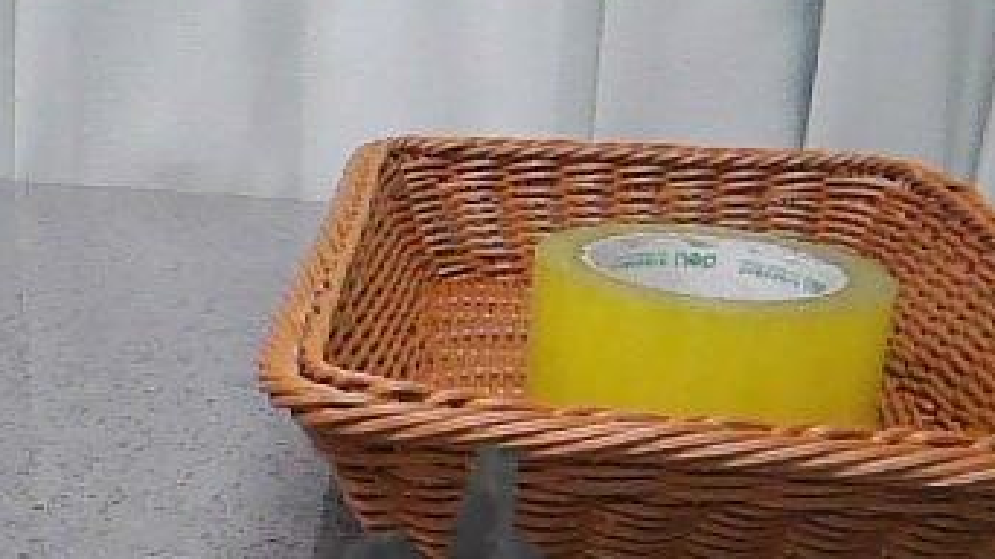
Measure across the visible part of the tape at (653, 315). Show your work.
Real span ≈ 10.5 cm
Edges: (530, 310), (887, 333)
Span in the image = √((887 - 530)² + (333 - 310)²) = 358 px
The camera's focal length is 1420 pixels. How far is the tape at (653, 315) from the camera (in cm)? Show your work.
Distance from the camera = focal length · real span / span in the image = 1420 · 10.5 / 358 = 41.6 cm
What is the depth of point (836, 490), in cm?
30.2
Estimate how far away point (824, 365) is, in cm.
40.1
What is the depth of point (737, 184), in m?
0.61
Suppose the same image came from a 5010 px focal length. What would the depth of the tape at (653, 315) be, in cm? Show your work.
Distance from the camera = focal length · real span / span in the image = 5010 · 10.5 / 358 = 146.9 cm
